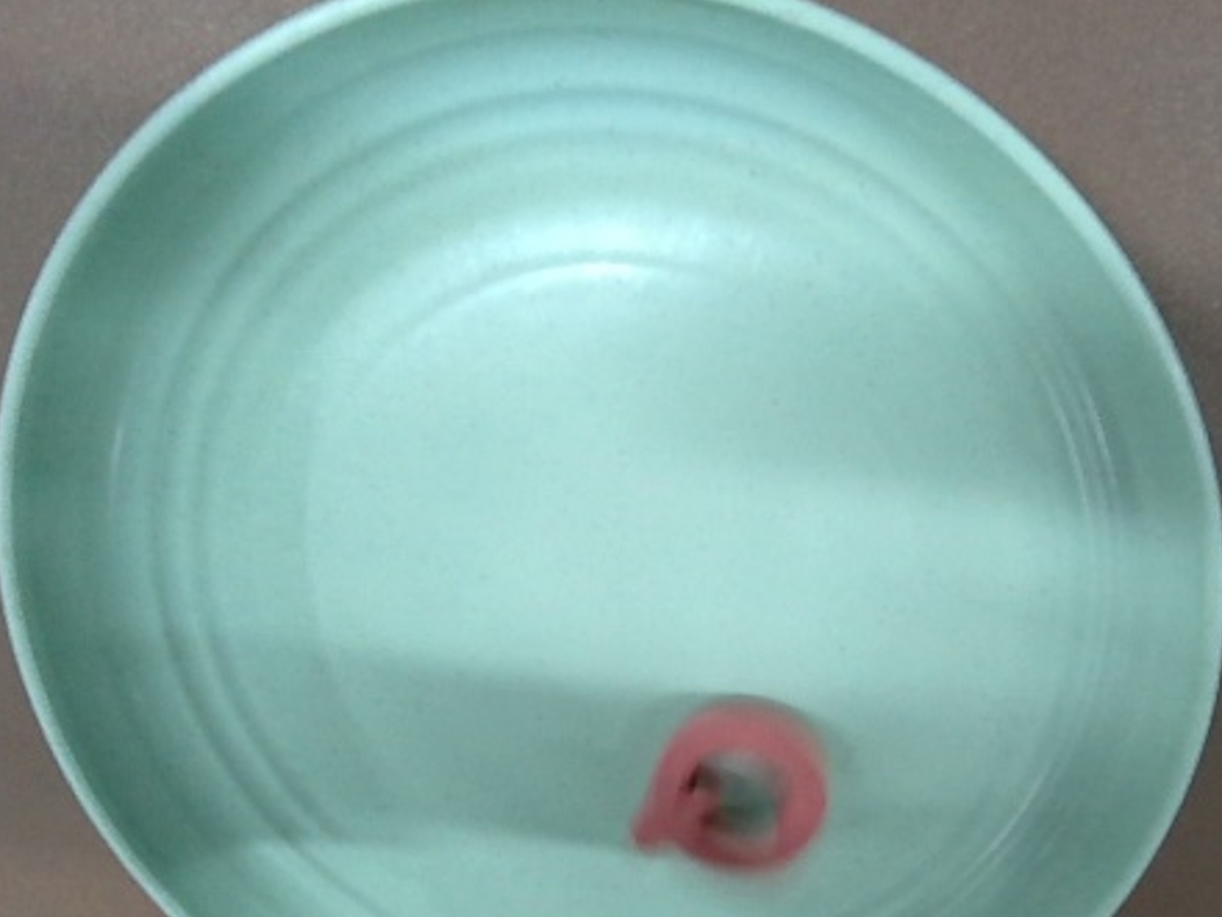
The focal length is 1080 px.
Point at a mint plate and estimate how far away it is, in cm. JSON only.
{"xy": [209, 359], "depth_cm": 18.1}
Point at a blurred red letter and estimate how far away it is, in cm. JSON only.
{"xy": [740, 787], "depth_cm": 20.7}
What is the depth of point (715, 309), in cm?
17.8
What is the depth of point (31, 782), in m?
0.22
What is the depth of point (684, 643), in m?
0.20
